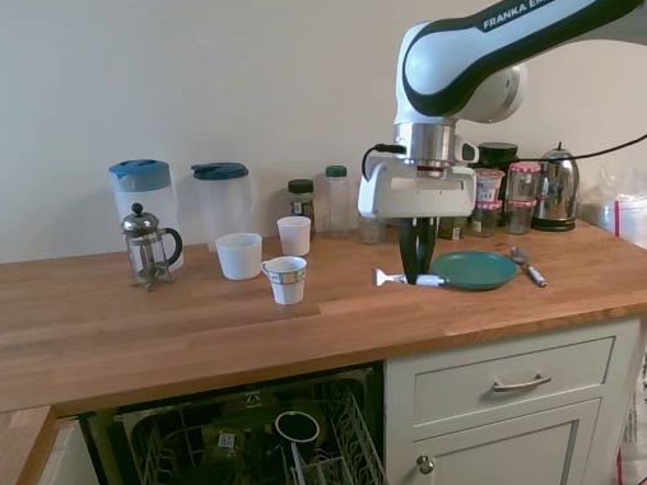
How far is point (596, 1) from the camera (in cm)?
46.4
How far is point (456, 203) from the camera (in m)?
0.76
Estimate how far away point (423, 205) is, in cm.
71.8
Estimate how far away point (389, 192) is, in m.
0.68
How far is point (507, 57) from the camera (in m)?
0.51
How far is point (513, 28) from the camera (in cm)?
50.5
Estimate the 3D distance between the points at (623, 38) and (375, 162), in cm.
30.8
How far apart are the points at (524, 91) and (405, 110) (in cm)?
15.3
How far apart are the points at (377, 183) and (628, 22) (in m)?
0.32
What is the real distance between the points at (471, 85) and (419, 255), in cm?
26.3
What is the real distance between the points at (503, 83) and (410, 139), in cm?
14.0
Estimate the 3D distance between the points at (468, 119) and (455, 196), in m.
0.15
